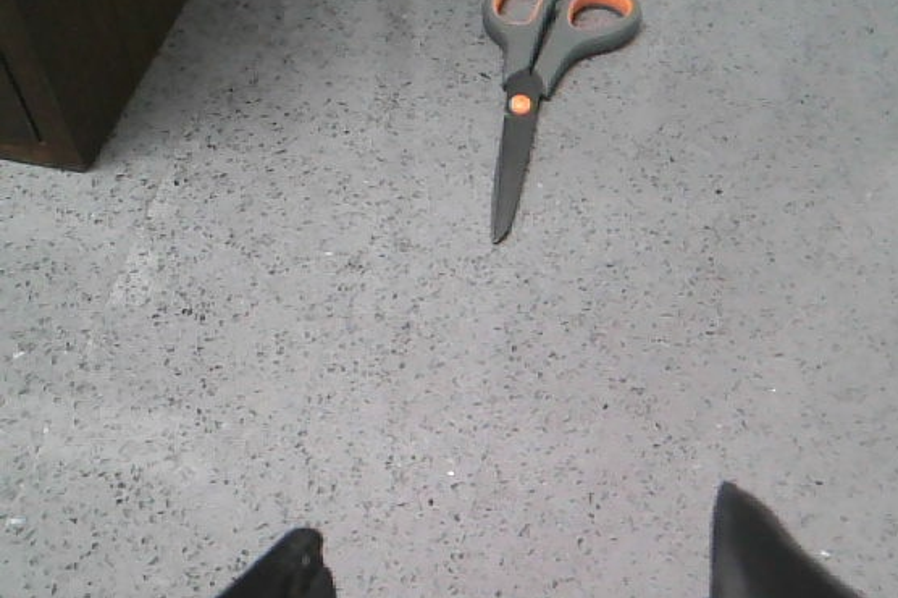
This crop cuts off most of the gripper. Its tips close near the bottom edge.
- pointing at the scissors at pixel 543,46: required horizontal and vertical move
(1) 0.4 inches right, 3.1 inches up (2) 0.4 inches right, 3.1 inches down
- 1
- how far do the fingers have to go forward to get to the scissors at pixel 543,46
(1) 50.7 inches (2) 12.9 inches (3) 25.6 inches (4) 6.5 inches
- 2
